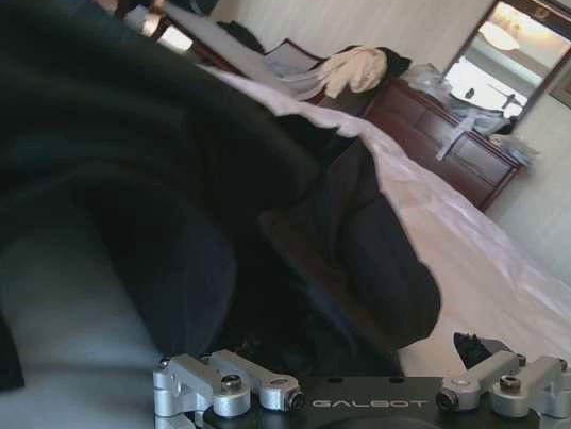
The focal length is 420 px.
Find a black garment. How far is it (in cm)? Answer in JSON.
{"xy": [181, 167], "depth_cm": 19.2}
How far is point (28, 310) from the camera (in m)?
0.206
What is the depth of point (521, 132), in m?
3.197
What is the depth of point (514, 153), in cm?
279.7
